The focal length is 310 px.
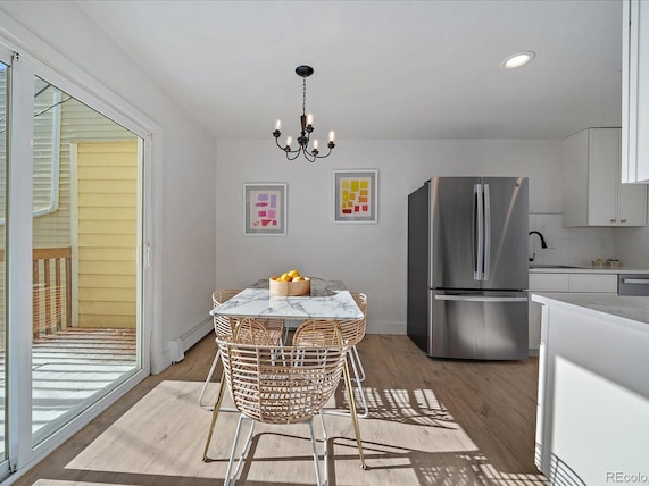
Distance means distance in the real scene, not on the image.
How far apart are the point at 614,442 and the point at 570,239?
11.4 feet

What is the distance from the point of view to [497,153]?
402 centimetres

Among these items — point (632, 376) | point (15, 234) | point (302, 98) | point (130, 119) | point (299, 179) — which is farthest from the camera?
point (299, 179)

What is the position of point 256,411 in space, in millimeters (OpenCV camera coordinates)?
(-292, 717, 1324)

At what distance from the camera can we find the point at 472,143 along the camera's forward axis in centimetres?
404

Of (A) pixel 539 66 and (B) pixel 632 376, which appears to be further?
(A) pixel 539 66

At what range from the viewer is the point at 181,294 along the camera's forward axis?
315 centimetres

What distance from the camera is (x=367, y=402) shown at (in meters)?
2.34

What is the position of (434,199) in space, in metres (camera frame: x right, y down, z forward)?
(1.09, -0.43, 3.15)

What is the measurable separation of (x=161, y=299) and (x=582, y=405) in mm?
2886

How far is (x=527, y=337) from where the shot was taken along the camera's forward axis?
3.20 meters

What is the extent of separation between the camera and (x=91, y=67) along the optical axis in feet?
6.20

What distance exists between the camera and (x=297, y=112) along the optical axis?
10.6ft

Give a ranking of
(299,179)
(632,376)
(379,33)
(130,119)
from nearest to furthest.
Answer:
(632,376)
(379,33)
(130,119)
(299,179)

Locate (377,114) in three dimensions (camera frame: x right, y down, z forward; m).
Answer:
(0.55, -1.34, 3.27)

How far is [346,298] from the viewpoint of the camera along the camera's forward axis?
7.16ft

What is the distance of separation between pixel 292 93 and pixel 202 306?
8.39 ft

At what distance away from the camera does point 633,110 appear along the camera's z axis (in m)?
1.08

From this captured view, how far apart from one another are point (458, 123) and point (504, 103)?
53cm

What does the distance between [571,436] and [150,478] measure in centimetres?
196

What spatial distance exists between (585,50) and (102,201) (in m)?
3.49

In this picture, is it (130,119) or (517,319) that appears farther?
(517,319)

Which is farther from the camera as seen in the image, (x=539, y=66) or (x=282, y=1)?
(x=539, y=66)
